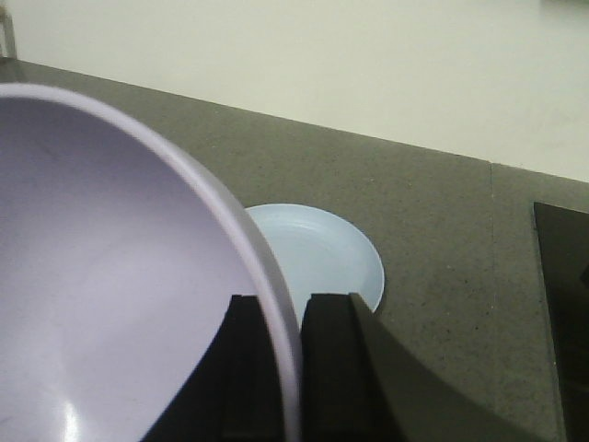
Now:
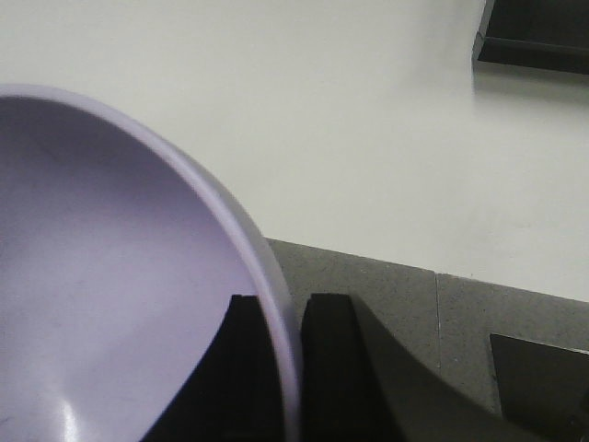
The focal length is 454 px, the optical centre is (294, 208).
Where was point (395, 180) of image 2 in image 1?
[464, 78]
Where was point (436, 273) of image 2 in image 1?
[491, 162]
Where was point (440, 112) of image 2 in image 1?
[509, 17]
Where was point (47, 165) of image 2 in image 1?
moved
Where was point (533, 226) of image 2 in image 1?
[578, 119]
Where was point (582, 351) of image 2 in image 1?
out of view
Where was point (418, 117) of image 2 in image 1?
[489, 22]
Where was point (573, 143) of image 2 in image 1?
out of view
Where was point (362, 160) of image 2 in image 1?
[437, 61]
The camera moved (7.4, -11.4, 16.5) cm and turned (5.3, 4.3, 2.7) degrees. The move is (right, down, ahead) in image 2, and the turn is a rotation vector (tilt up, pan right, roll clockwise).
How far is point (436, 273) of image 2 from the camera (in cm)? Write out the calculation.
Match in image 1: (491, 162)
Lens distortion: small
With the camera's turn undone = (491, 162) rotated by (-5.3, -4.3, -2.7) degrees = (449, 197)
Shift in y = 197 - 273 = -76 px
Pixels from centre = 197 - 208 = -11 px
Depth = (focal length × move down - pixels from centre × move ahead) / shift = (454 × (-11.4) - (-11) × 16.5) / (-76) = (-5175.6 - (-181.5)) / (-76) = -4994.1 / (-76) = 65.7 cm
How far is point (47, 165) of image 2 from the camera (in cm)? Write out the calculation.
Match in image 1: it moved, so can't triangulate
Depth ≈ 13.4 cm
